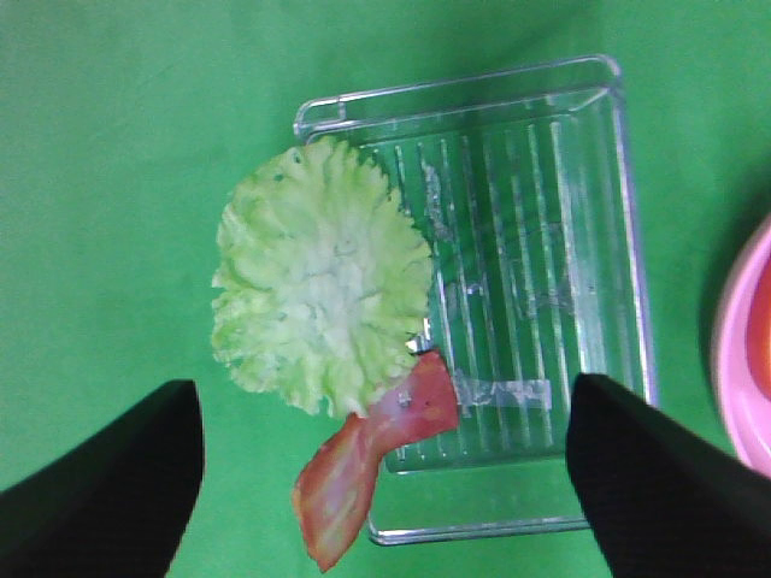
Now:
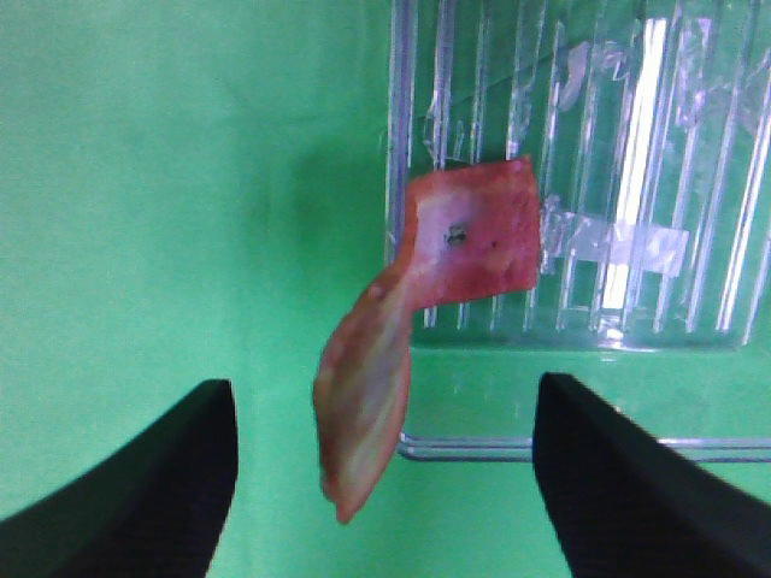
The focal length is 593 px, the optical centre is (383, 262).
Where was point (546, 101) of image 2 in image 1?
[440, 317]
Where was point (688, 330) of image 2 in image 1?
hidden
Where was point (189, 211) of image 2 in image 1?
[249, 407]
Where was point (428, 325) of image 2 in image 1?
[400, 458]
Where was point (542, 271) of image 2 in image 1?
[463, 416]
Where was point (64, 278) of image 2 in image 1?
hidden
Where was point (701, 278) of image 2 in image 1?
[567, 407]
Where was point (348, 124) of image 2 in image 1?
hidden
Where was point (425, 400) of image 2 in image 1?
[408, 510]
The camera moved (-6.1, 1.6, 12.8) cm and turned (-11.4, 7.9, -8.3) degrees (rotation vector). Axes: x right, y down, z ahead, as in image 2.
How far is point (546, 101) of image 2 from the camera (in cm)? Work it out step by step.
Match in image 1: (440, 317)
Lens distortion: small
With the camera's turn undone = (440, 317) rotated by (11.4, -7.9, 8.3) degrees = (358, 201)
Parallax in x = 358 - 546 = -188 px
Pixels from centre = 358 - 383 = -25 px
Depth = (focal length · move right - pixels from centre · move ahead) / parallax = (593 · (-6.1) - (-25) · 12.8) / (-188) = (-3617.3 - (-320)) / (-188) = -3297.3 / (-188) = 17.5 cm
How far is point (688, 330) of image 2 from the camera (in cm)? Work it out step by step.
Match in image 1: hidden, so can't triangulate
Depth ≈ 20.2 cm
